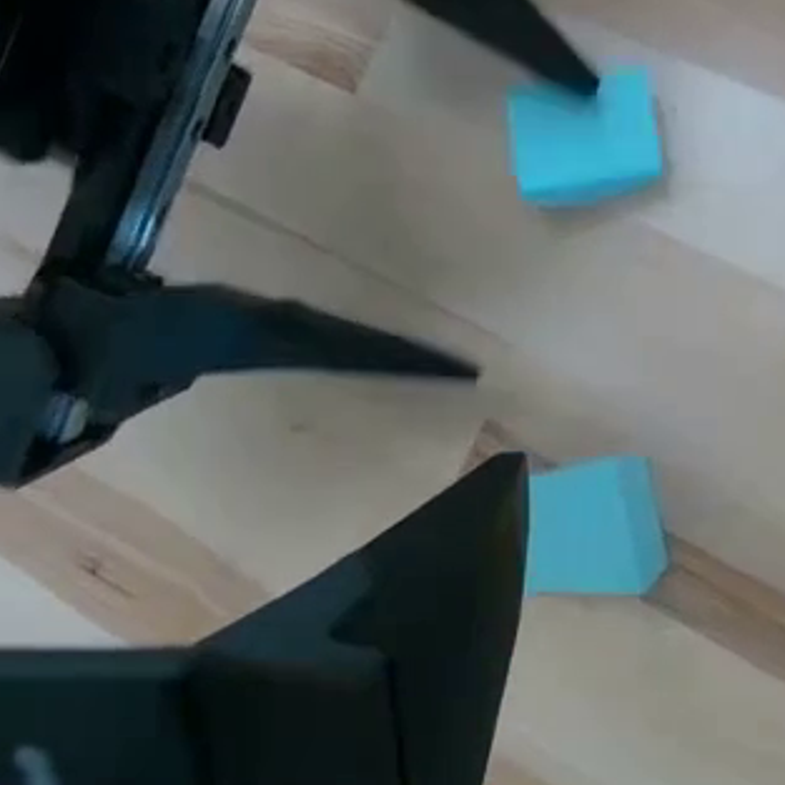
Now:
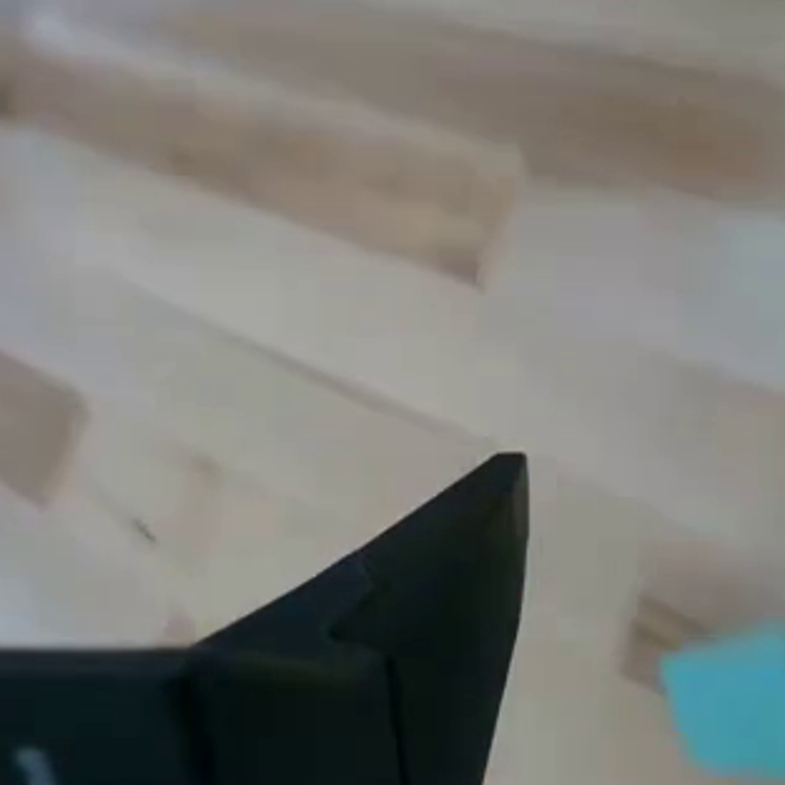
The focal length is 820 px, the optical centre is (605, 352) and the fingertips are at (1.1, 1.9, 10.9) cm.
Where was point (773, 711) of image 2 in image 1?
[598, 531]
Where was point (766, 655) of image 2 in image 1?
[600, 488]
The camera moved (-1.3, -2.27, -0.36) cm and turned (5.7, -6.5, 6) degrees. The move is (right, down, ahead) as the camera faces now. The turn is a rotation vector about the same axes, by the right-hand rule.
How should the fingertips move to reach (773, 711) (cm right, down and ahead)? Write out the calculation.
In image 1: (598, 531)
Lens distortion: small
With the camera's turn undone = (598, 531) rotated by (-5.7, 6.5, -6) degrees = (716, 615)
Disparity in y = 615 - 711 = -96 px
Pixels from centre = 615 - 352 = 263 px
Depth = (focal length * move down - pixels from centre * move ahead) / disparity = (820 * (-2.27) - 263 * (-0.36)) / (-96) = (-1861.4 - (-94.68)) / (-96) = -1766.72 / (-96) = 18.4 cm
Right of the camera = (x - centre x) * depth / focal length = (773 - 605) * 18.4 / 820 = 3.8 cm
Down from the camera = (y - centre y) * depth / focal length = (711 - 352) * 18.4 / 820 = 8.1 cm
Offset = (right, down, depth) - fingertips = (3.8, 8.1, 18.4) - (1.1, 1.9, 10.9) = (2.7, 6.2, 7.5) cm
Between the fingers? no
